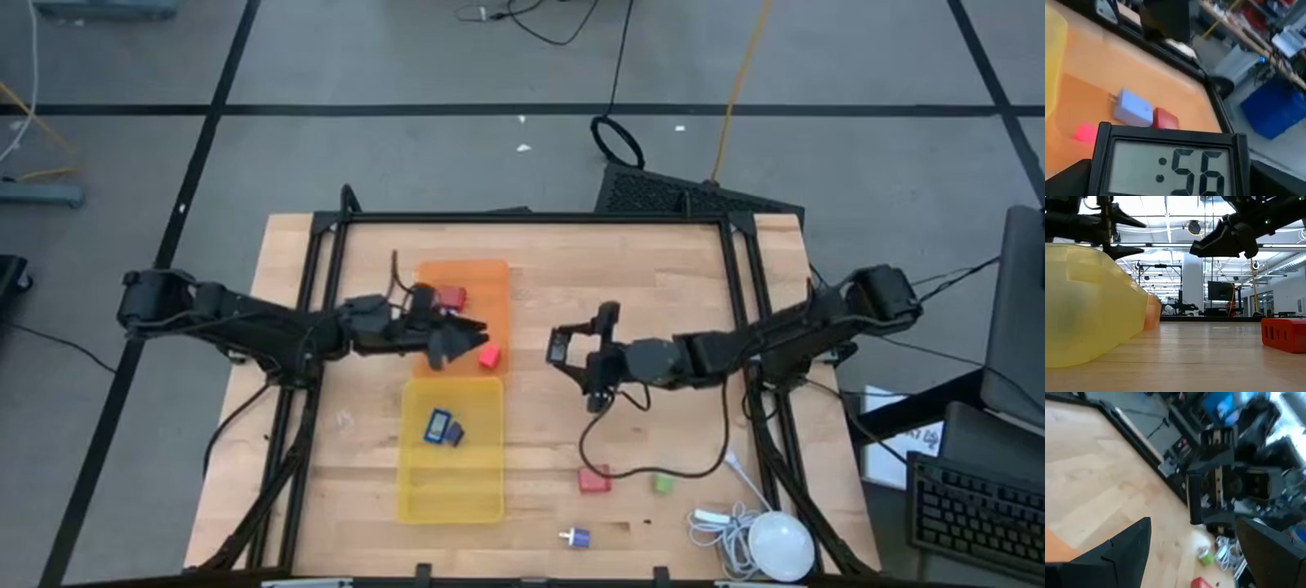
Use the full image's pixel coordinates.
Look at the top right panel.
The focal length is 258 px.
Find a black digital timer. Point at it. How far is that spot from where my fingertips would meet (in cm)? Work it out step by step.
Where the fingertips would meet: pixel (1165, 169), depth ≈ 10.9 cm
Black digital timer: pixel (1168, 171), depth ≈ 9.4 cm
Ahead = object depth - fingertip depth = 9.4 - 10.9 = -1.5 cm
Right of the fingertips ≈ 0.0 cm
Down from the fingertips ≈ -0.2 cm
Distance = sqrt(ahead^2 + right^2 + down^2) = sqrt((-1.5)^2 + 0.0^2 + (-0.2)^2) = 1.5 cm
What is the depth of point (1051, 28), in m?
0.343
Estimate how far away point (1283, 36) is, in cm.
240.1
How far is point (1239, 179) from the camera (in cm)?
9.2
